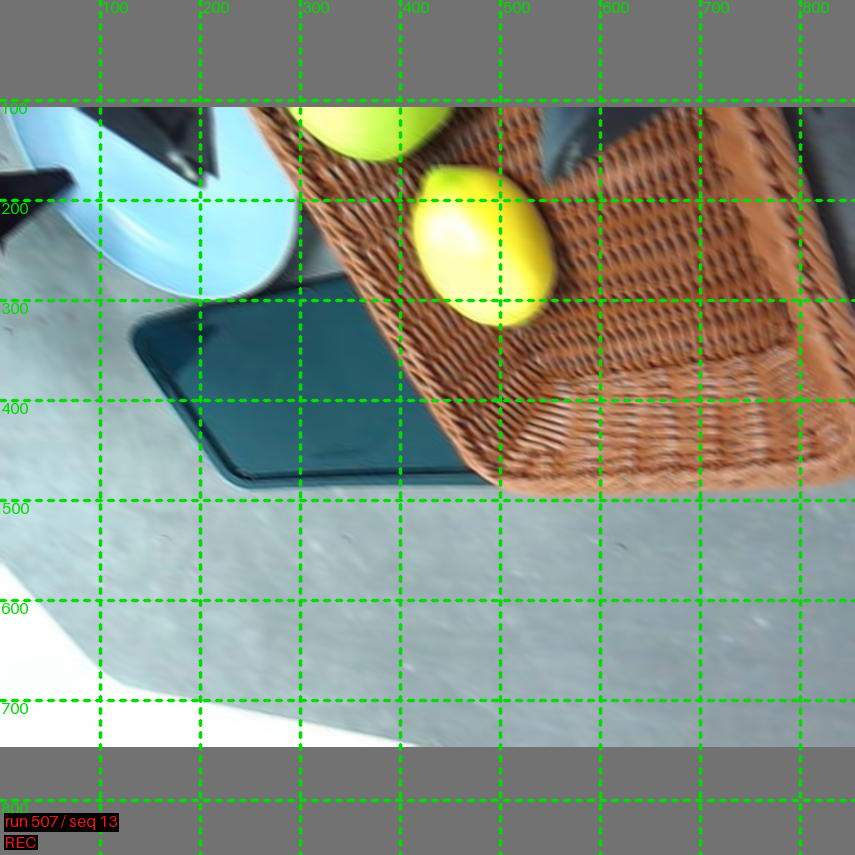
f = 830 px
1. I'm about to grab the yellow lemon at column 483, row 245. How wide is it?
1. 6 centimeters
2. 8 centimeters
1. 6 centimeters
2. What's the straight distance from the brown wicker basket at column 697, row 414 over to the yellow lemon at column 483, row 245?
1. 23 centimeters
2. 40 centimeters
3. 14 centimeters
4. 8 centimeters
3. 14 centimeters
